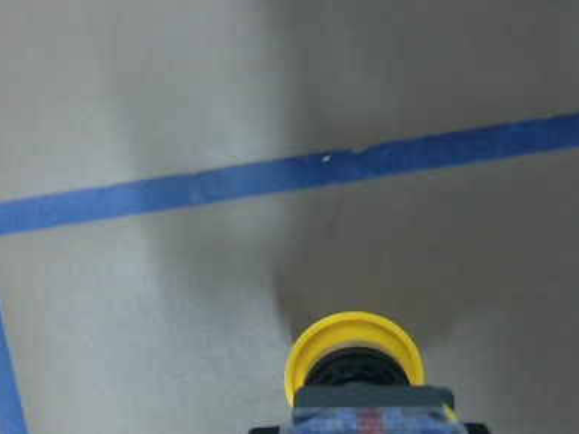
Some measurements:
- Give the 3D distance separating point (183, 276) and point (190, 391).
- About 39 millimeters
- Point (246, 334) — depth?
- About 226 millimeters
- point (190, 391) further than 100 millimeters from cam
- Yes
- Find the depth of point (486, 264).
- About 216 millimeters
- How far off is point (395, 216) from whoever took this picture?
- About 216 millimeters
